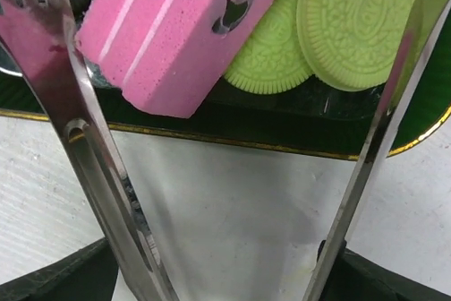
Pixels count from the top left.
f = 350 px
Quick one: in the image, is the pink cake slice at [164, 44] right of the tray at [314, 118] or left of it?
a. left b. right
a
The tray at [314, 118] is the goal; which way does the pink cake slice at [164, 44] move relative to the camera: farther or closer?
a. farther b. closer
a
